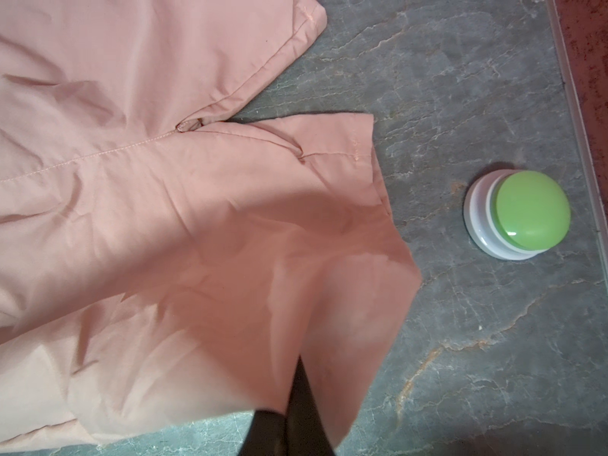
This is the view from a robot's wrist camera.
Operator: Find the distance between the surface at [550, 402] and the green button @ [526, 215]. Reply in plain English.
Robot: Best guess: 17.4cm.
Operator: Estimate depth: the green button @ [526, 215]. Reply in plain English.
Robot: Estimated at 25.4cm.
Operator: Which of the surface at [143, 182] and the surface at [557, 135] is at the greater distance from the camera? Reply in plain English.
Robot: Farther: the surface at [557, 135]
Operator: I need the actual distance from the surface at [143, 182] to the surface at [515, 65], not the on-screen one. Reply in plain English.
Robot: Roughly 42.8cm.
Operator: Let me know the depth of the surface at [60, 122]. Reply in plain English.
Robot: It's roughly 22.7cm from the lens.
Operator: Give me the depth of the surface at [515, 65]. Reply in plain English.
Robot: Maybe 31.4cm.
